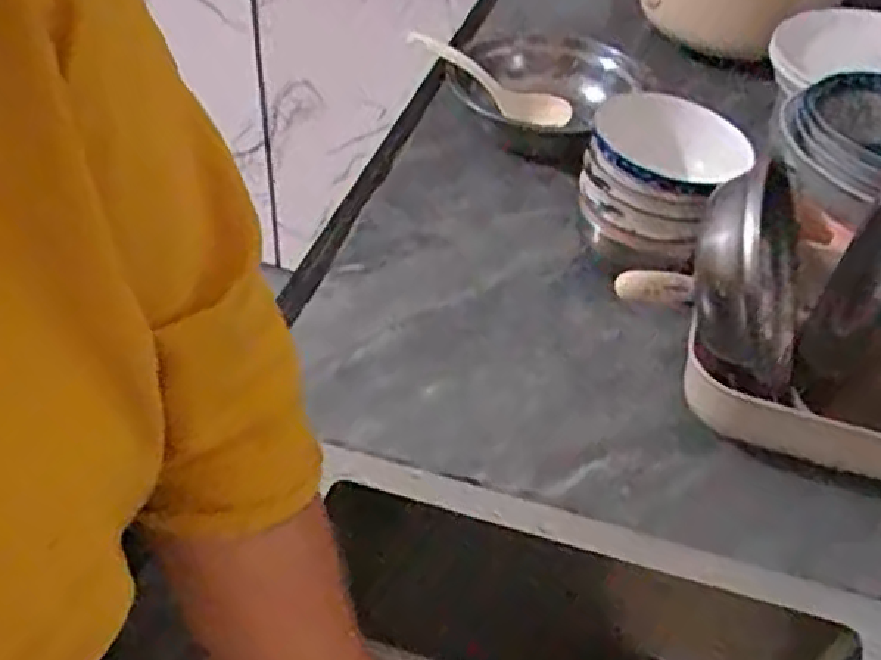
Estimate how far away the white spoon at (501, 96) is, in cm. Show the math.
Edges: (406, 38), (572, 117)
Actual span across the view ~ 17.9 cm
Span in the image = sqrt((572 - 406)**2 + (117 - 38)**2) = 184 px
Focal length ~ 860 px
Distance = focal length * actual span / span in the image = 860 * 17.9 / 184 = 83.7 cm
